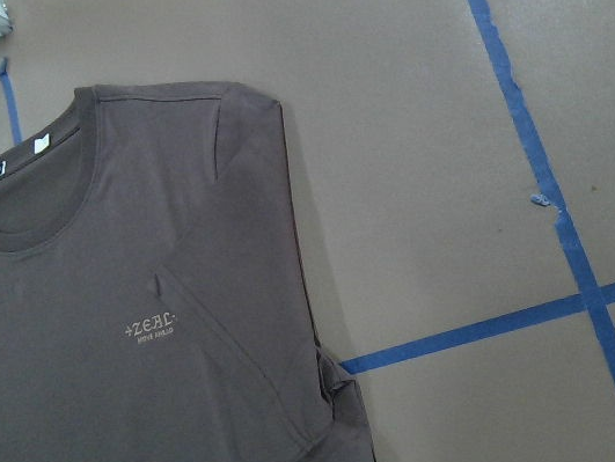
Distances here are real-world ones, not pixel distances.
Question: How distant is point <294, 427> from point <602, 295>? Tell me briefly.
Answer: Roughly 7.9 inches.

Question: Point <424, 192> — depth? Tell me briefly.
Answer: Roughly 13.1 inches.

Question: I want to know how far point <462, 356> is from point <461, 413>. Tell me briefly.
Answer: approx 1.3 inches

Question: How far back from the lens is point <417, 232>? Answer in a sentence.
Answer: I'd estimate 13.1 inches.

